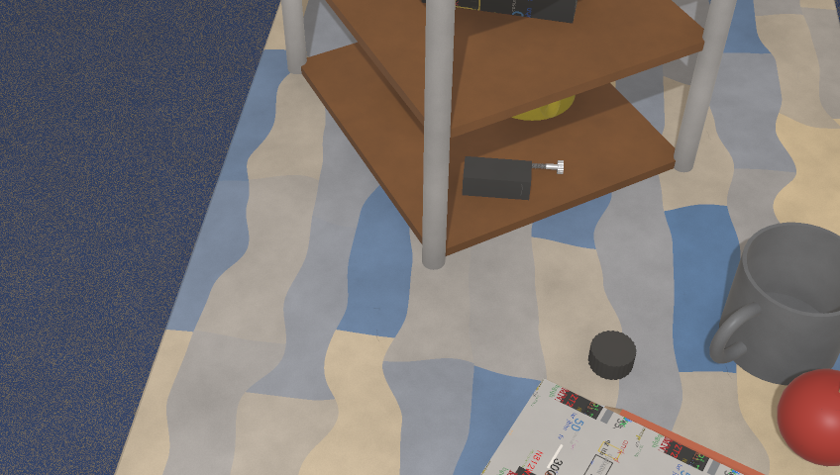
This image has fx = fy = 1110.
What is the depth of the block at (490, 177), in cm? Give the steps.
Real size ≈ 5.6 cm
Opposite edges: (464, 175), (530, 180)
Apparent size = √((530 - 464)² + (180 - 175)²) = 66 px
Distance from the camera = focal length · real size / apparent size = 1110 · 5.6 / 66 = 94.2 cm
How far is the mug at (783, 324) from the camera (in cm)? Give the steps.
Real size ≈ 12.1 cm
Opposite edges: (764, 380), (817, 227)
Apparent size = √((817 - 764)² + (380 - 227)²) = 162 px
Distance from the camera = focal length · real size / apparent size = 1110 · 12.1 / 162 = 82.9 cm
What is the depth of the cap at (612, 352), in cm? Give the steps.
Real size ≈ 3.7 cm
Opposite edges: (607, 378), (617, 331)
Apparent size = √((617 - 607)² + (378 - 331)²) = 48 px
Distance from the camera = focal length · real size / apparent size = 1110 · 3.7 / 48 = 85.6 cm
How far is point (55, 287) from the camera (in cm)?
179.9
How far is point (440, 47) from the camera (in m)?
0.74
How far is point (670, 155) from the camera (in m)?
0.99
